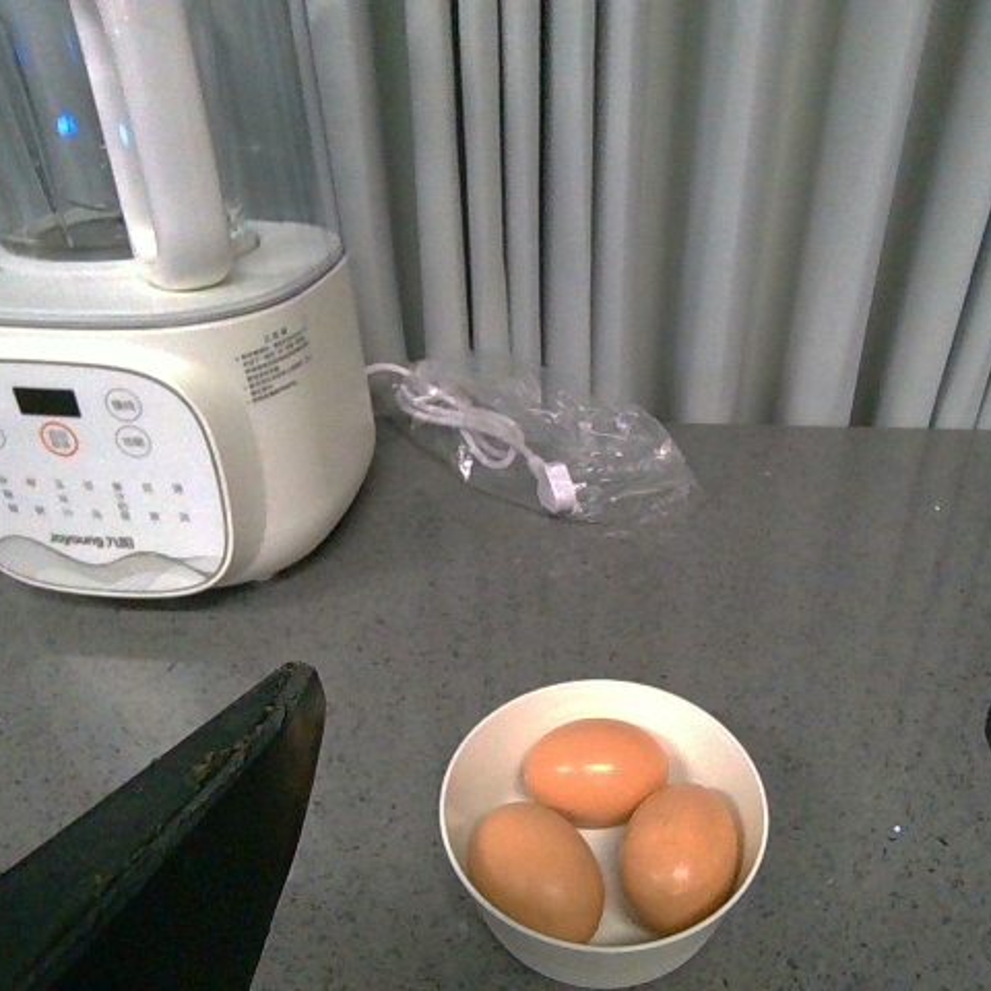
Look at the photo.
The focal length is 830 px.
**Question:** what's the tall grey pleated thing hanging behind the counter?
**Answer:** a curtain

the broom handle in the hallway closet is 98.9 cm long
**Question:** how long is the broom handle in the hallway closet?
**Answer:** the broom handle is 98.9 cm long.

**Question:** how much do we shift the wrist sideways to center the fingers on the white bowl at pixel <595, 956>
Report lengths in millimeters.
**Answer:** left: 2 millimetres

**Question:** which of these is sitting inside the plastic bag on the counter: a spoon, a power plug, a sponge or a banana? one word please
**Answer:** plug

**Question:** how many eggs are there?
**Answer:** three eggs

